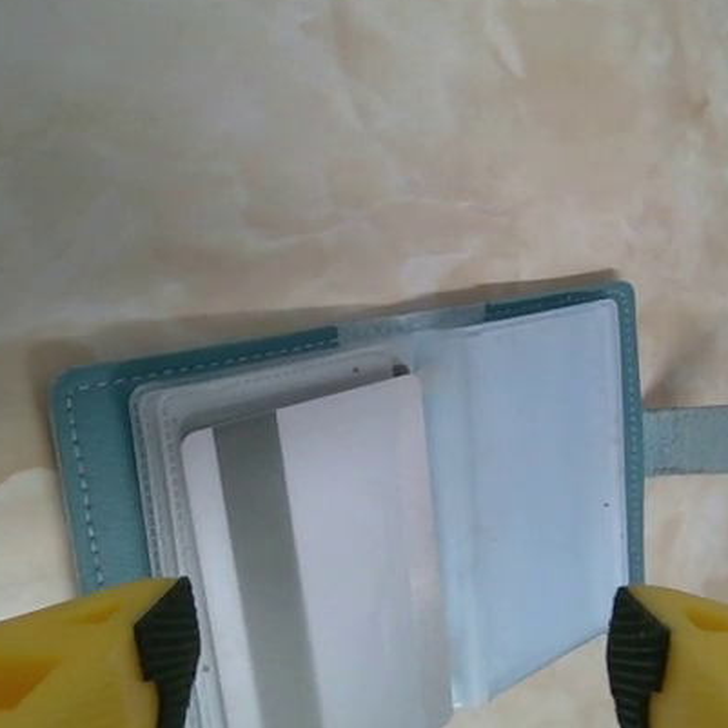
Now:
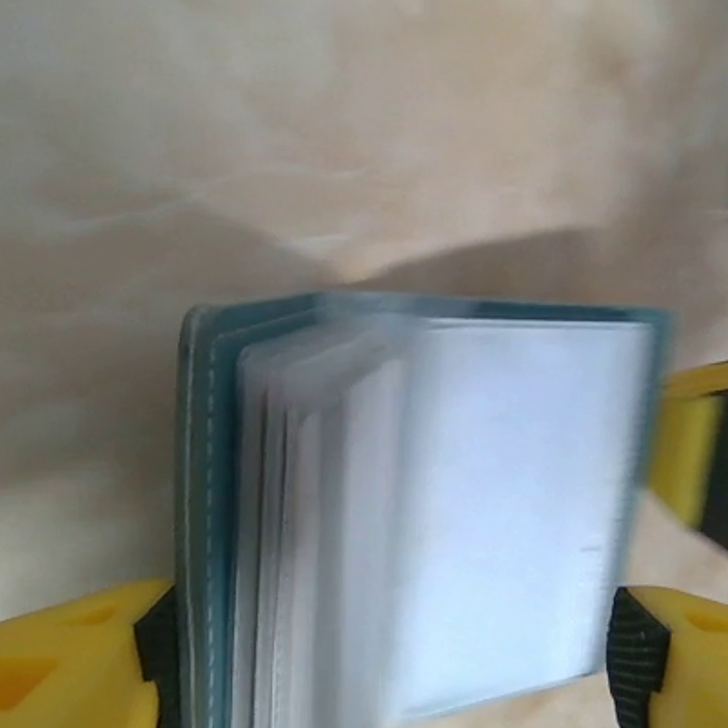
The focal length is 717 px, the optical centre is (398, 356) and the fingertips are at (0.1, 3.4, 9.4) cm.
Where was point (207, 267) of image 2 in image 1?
[359, 277]
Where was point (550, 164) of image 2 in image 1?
[640, 192]
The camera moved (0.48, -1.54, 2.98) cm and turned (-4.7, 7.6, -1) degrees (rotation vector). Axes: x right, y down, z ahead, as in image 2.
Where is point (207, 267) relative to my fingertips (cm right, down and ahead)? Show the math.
In image 1: (359, 277)
Lens distortion: small
Without the rotation = (359, 277) rotated by (4.7, -7.6, 1) degrees = (263, 213)
Shift in x = 263 - 207 = 56 px
Pixels from centre = 263 - 398 = -135 px
Depth = (focal length × move right - pixels from centre × move ahead) / shift = (717 × 0.48 - (-135) × 2.98) / 56 = (344.16 - (-402.3)) / 56 = 746.46 / 56 = 13.3 cm
Right of the camera = (x - centre x) × depth / focal length = (207 - 398) × 13.3 / 717 = -3.5 cm
Down from the camera = (y - centre y) × depth / focal length = (267 - 356) × 13.3 / 717 = -1.7 cm
Offset = (right, down, depth) - fingertips = (-3.5, -1.7, 13.3) - (0.1, 3.4, 9.4) = (-3.6, -5.1, 3.9) cm
Is that point where the fingertips would close? no
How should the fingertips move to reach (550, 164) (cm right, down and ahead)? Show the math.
In image 1: (640, 192)
Lens distortion: small
Without the rotation = (640, 192) rotated by (4.7, -7.6, 1) degrees = (545, 139)
Shift in y = 139 - 164 = -25 px
Pixels from centre = 139 - 356 = -217 px
Depth = (focal length × move down - pixels from centre × move ahead) / shift = (717 × (-1.54) - (-217) × 2.98) / (-25) = (-1104.18 - (-646.66)) / (-25) = -457.52 / (-25) = 18.3 cm
Right of the camera = (x - centre x) × depth / focal length = (550 - 398) × 18.3 / 717 = 3.9 cm
Down from the camera = (y - centre y) × depth / focal length = (164 - 356) × 18.3 / 717 = -4.9 cm
Offset = (right, down, depth) - fingertips = (3.9, -4.9, 18.3) - (0.1, 3.4, 9.4) = (3.8, -8.3, 8.9) cm
Is that point where the fingertips would close? no
